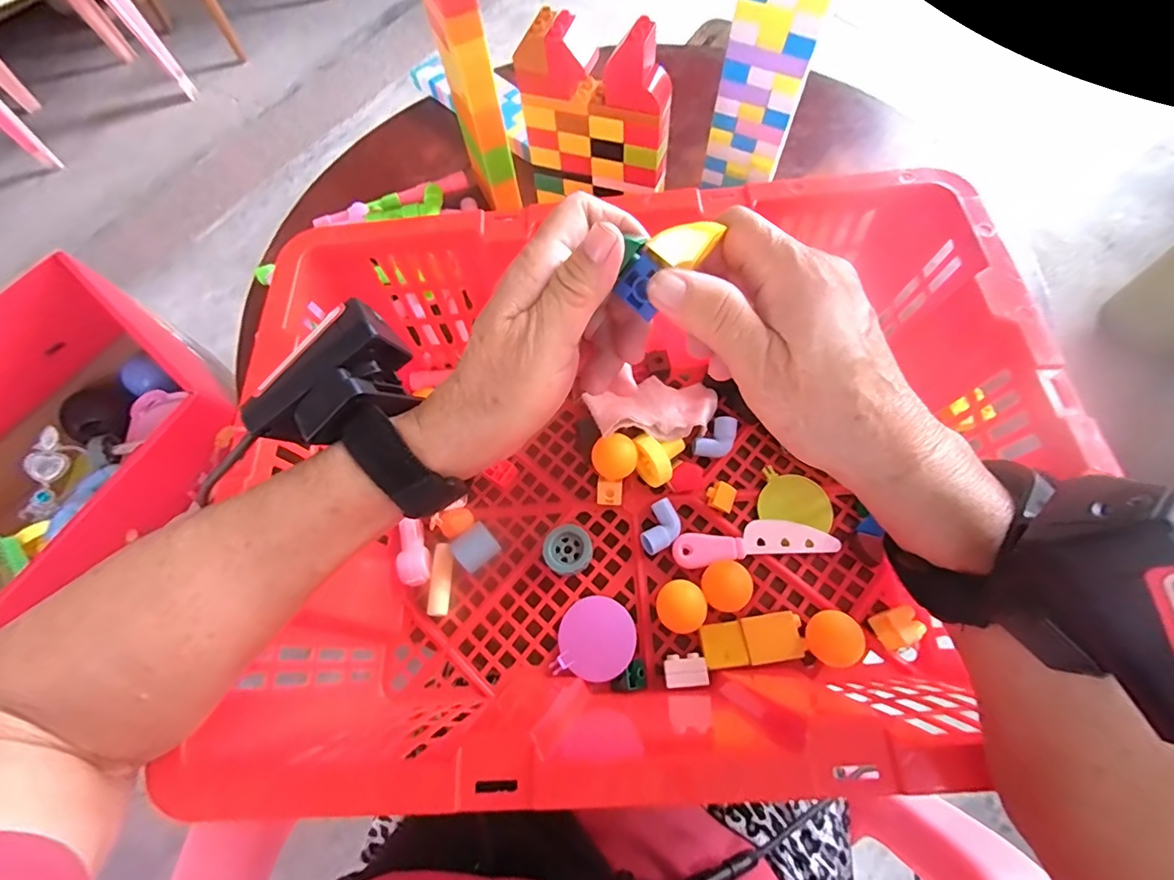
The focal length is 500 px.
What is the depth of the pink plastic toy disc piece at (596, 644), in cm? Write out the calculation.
Opposite edges: (596, 595), (596, 683)
Real size across the view ≈ 6.5 cm
Size in the image = 683 − 595 = 88 px
Depth = focal length × real size / size in the image = 500 × 6.5 / 88 = 36.9 cm
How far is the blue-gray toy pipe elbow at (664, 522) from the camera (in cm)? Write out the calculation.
Opposite edges: (660, 498), (660, 552)
Real size across the view ≈ 4.3 cm
Size in the image = 552 − 498 = 54 px
Depth = focal length × real size / size in the image = 500 × 4.3 / 54 = 39.8 cm
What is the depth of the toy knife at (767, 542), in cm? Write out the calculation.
Opposite edges: (672, 555), (834, 537)
Real size across the view ≈ 12.9 cm
Size in the image = √((834 − 672)² + (555 − 537)²) = 163 px
Depth = focal length × real size / size in the image = 500 × 12.9 / 163 = 39.6 cm
